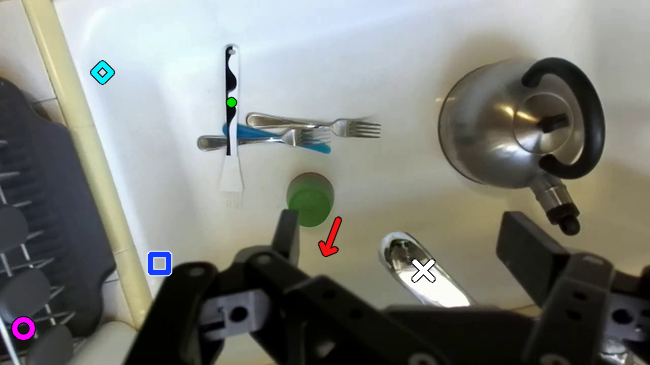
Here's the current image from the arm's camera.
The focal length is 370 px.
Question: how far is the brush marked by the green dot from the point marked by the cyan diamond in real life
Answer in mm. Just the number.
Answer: 175

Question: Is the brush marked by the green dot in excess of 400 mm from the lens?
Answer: yes

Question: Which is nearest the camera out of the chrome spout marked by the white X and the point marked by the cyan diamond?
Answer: chrome spout marked by the white X

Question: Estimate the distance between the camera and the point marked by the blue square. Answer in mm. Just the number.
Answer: 485

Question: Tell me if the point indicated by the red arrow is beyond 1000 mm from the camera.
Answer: no

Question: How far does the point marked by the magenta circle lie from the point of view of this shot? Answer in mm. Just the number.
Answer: 344

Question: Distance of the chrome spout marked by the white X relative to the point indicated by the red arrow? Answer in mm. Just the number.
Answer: 393

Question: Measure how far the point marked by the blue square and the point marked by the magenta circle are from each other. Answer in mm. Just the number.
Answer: 157

